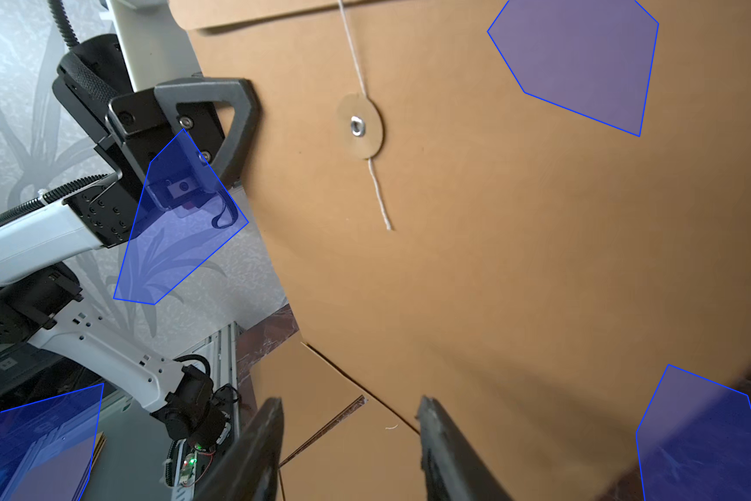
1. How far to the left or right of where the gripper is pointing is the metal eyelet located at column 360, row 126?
0.4 centimeters to the right
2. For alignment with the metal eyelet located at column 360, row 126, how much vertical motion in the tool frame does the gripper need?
7.5 centimeters up
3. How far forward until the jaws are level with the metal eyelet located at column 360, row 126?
5.9 centimeters
